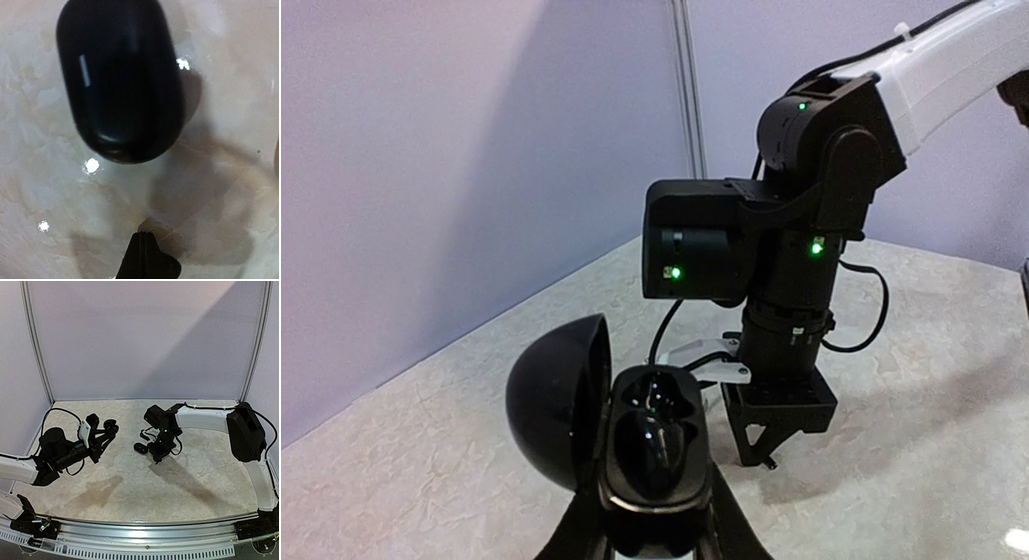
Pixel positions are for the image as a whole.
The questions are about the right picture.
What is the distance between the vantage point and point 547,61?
1.864 ft

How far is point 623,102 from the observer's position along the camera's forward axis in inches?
27.99

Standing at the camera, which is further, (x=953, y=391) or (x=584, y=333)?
(x=953, y=391)

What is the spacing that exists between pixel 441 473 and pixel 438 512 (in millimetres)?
48

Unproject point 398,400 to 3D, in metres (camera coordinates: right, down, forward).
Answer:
(-0.324, 0.162, 0.422)

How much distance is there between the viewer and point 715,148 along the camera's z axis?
0.869m

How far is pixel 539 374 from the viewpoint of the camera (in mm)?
70

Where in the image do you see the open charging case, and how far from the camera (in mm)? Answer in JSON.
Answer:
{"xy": [652, 466], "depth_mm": 62}

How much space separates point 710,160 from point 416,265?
0.665m

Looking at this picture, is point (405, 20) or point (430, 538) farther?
point (405, 20)

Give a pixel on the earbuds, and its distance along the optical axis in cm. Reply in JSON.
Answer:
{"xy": [655, 402], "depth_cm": 8.2}

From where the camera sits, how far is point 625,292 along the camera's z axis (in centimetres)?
59.9

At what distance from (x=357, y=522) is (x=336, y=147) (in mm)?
426

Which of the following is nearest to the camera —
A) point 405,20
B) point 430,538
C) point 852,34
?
point 430,538

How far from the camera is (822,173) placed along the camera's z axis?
0.602ft

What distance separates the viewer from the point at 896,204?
64.2 cm

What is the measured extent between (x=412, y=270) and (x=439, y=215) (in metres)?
0.087

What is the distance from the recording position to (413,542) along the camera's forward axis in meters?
0.251

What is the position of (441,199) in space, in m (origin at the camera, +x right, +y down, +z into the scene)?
(-0.293, -0.104, 0.498)
